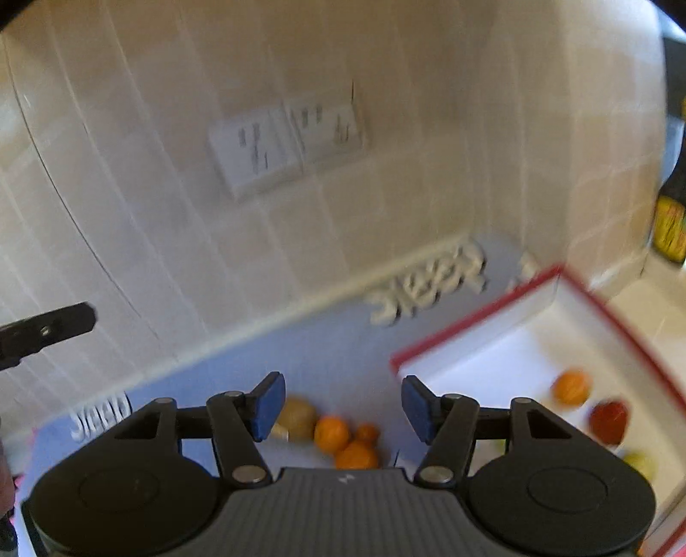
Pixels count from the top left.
Operator: Estimate the distance between the camera and the tan fruit @ (x=298, y=418).
a: 31.1 cm b: 64.1 cm
Robot: a
Operator: distance camera the blue mat @ (x=300, y=356)
a: 41.3 cm b: 20.1 cm c: 9.7 cm
Robot: a
Operator: Quick one: the spot at pixel (x=295, y=237) or the red-rimmed white box @ (x=476, y=317), which is farther out from the camera?
a: the spot at pixel (x=295, y=237) b: the red-rimmed white box @ (x=476, y=317)
Robot: a
Operator: What's the distance from my viewpoint to the spot at pixel (x=448, y=351)?
a: 16.6 cm b: 31.5 cm
Robot: b
Operator: Camera-to-spot at pixel (x=339, y=163) range?
a: 36.3 cm b: 64.7 cm
Robot: a
